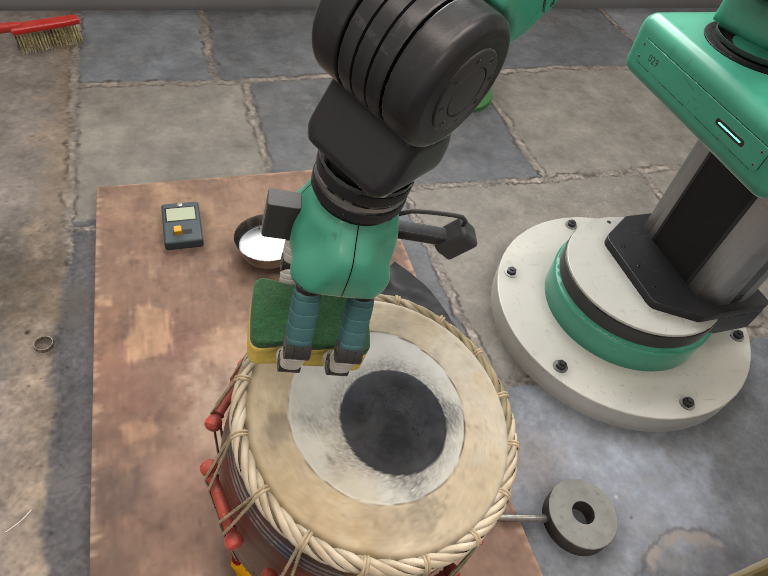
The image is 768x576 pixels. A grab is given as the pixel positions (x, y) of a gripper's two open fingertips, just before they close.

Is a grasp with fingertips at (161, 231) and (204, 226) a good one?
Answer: Yes

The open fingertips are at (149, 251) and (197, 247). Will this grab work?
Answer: No

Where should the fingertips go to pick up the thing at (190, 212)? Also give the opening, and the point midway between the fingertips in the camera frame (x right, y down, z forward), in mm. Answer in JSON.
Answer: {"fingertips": [[158, 229], [206, 224]], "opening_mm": 90, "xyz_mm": [-387, -116, 1133]}

